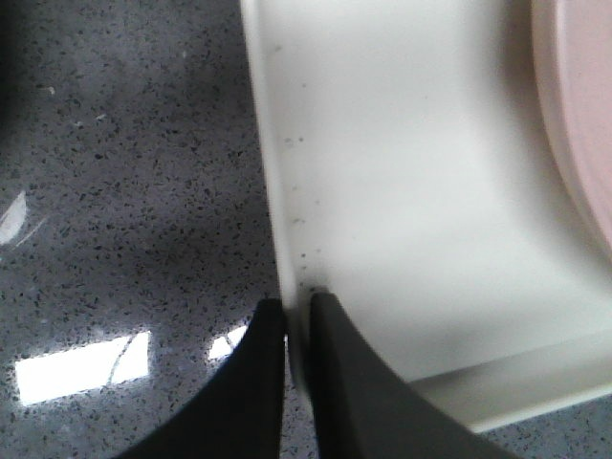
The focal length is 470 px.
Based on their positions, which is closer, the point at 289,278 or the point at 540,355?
the point at 289,278

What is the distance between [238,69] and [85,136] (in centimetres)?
8.2

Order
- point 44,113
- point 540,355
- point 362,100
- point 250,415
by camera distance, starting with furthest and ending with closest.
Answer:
point 44,113, point 540,355, point 362,100, point 250,415

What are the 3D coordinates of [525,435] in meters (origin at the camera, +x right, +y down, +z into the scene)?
(0.132, 0.128, 0.268)

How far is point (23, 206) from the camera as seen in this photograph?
0.731ft

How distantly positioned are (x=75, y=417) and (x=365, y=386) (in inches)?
7.89

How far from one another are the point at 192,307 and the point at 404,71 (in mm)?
162

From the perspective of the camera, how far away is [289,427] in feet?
0.838

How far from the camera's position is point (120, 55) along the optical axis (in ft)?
0.771

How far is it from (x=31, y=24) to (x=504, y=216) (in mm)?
224

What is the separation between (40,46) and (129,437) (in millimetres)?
192

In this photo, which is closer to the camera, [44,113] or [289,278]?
[289,278]

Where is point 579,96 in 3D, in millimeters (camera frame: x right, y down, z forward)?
(79, -31, 131)

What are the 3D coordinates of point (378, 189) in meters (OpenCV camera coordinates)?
(0.023, -0.005, 0.125)

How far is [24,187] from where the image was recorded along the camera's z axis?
0.731 feet

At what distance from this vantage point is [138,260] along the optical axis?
23.0cm

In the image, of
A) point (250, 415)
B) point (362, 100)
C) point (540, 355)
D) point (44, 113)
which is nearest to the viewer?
point (250, 415)

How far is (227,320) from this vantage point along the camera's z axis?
0.240 meters

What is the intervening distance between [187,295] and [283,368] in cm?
15.3

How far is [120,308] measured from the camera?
0.748 feet

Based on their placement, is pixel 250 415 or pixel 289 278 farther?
pixel 289 278

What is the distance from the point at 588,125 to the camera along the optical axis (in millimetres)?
132

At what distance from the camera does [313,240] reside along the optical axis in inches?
4.86
